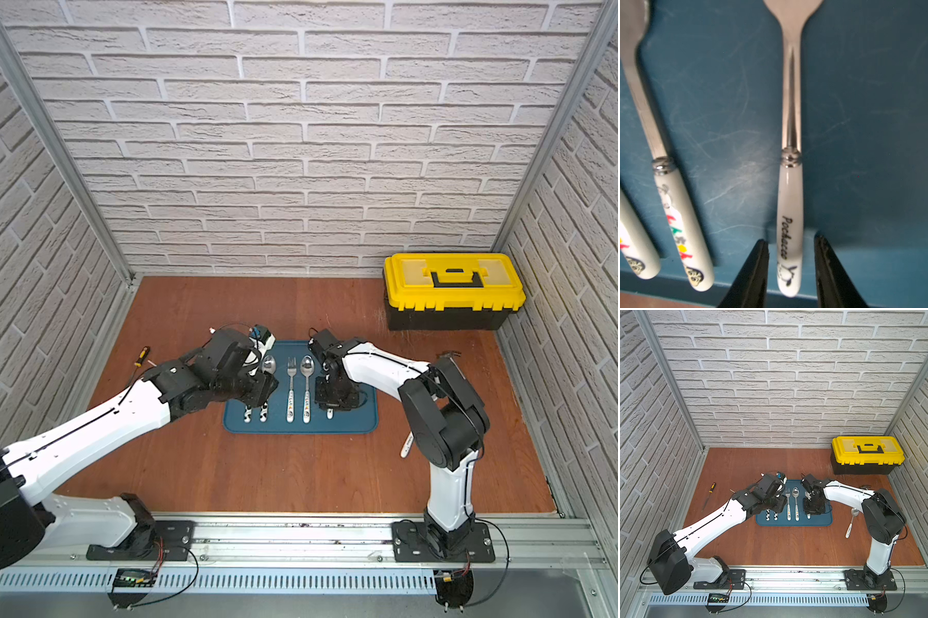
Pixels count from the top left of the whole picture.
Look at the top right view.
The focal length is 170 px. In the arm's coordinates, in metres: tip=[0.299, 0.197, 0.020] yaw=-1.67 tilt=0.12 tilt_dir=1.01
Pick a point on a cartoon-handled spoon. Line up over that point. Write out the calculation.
Cartoon-handled spoon: pixel (672, 192)
Spot straight below the gripper: (796, 250)
Offset right in the image ≈ -0.060 m
Offset up in the image ≈ 0.034 m
Image right, in the arm's axes = (cos(yaw), sin(yaw)) = (cos(-1.67), sin(-1.67)) = (-0.099, -0.995)
Image up, in the arm's axes = (-sin(yaw), cos(yaw)) = (0.995, -0.099)
Move = offset right × image right + offset up × image up = -0.060 × (-0.099, -0.995) + 0.034 × (0.995, -0.099) = (0.040, 0.056) m
Target = tip + move = (0.299, 0.197) + (0.040, 0.056) = (0.339, 0.253) m
Distance to move = √(0.040² + 0.056²) = 0.069 m
Lined up to begin with (within 0.02 m)? 0.069 ≥ 0.02, so no
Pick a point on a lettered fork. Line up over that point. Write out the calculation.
Lettered fork: pixel (790, 106)
Spot straight below the gripper: (796, 250)
Offset right in the image ≈ -0.002 m
Offset up in the image ≈ 0.073 m
Image right, in the arm's axes = (cos(yaw), sin(yaw)) = (cos(-1.67), sin(-1.67)) = (-0.099, -0.995)
Image up, in the arm's axes = (-sin(yaw), cos(yaw)) = (0.995, -0.099)
Move = offset right × image right + offset up × image up = -0.002 × (-0.099, -0.995) + 0.073 × (0.995, -0.099) = (0.073, -0.005) m
Target = tip + move = (0.299, 0.197) + (0.073, -0.005) = (0.372, 0.192) m
Distance to move = √(0.073² + (-0.005)²) = 0.073 m
Lined up to begin with (within 0.02 m)? 0.073 ≥ 0.02, so no
